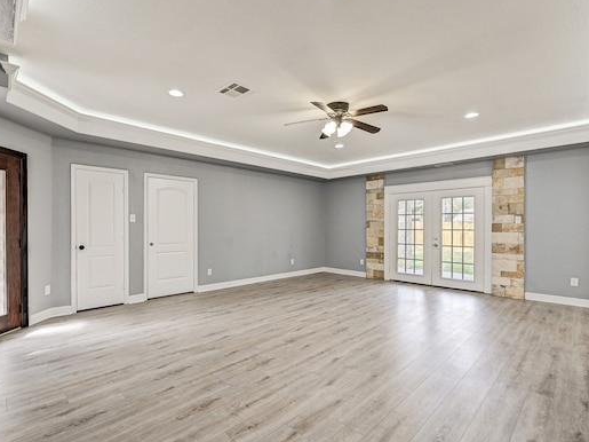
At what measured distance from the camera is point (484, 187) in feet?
21.1

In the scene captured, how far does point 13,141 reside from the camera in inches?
155

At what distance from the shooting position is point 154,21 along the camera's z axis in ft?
8.10

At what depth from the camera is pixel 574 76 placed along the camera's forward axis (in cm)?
345

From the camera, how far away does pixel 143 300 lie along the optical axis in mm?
5470

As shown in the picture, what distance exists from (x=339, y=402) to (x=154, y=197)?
4.61m

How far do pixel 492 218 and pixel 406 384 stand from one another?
469 cm

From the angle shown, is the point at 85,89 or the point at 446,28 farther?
the point at 85,89

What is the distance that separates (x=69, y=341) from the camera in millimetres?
3551

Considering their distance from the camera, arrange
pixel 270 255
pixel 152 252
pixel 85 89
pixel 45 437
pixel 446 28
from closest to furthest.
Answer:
1. pixel 45 437
2. pixel 446 28
3. pixel 85 89
4. pixel 152 252
5. pixel 270 255

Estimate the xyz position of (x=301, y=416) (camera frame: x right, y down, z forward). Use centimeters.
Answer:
(4, 134, 226)

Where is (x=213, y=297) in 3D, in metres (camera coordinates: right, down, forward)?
(-1.47, 1.37, 5.88)

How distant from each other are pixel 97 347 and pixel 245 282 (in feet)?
12.6

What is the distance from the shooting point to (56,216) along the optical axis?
4.61 m

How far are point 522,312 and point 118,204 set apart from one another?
640cm

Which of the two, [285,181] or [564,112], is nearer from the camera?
[564,112]

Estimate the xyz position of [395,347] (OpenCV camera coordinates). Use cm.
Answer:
(106, 134, 354)

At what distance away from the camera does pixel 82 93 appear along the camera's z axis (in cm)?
377

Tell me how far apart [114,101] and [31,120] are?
3.28ft

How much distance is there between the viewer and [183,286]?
6056 millimetres

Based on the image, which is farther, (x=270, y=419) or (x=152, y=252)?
(x=152, y=252)

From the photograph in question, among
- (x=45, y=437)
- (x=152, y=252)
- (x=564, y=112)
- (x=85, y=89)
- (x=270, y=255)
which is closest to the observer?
(x=45, y=437)

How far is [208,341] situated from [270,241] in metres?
4.19
